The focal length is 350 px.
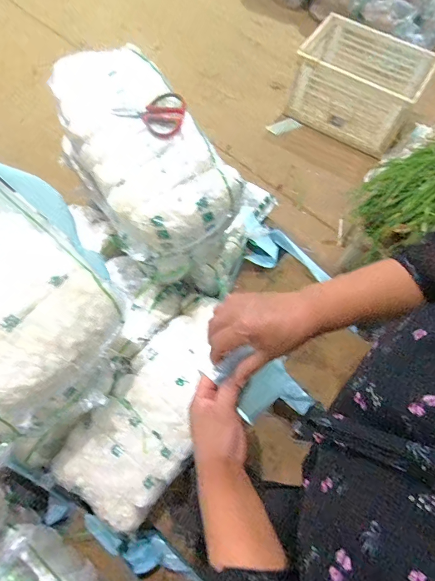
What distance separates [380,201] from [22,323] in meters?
0.989

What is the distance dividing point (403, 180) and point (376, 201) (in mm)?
95

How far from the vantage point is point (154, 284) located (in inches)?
42.27

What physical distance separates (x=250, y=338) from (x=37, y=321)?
0.454 metres

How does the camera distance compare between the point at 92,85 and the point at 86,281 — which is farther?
the point at 92,85

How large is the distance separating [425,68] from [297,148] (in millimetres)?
813

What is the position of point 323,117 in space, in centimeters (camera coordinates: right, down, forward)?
(53.4, -86.5, 173.2)

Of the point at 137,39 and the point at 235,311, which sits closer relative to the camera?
the point at 235,311

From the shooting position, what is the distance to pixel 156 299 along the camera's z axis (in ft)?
3.424

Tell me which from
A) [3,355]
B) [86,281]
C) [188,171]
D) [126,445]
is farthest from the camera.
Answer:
[126,445]

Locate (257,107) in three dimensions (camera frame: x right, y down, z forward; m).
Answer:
(0.212, -0.964, 1.821)

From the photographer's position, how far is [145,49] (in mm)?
2096

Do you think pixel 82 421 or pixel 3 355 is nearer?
pixel 3 355

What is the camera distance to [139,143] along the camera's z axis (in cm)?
79.9

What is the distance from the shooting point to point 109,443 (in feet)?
2.825

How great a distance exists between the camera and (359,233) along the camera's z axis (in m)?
1.102

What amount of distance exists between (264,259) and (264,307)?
0.911 meters

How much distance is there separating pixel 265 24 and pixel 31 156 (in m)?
1.583

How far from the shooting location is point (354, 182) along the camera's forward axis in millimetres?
1698

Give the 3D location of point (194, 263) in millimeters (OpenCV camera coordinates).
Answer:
(-69, -81, 1035)

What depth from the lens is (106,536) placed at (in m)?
0.922

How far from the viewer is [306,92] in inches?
65.56

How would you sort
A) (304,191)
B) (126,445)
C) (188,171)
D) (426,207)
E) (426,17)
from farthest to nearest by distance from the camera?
(426,17), (304,191), (426,207), (126,445), (188,171)
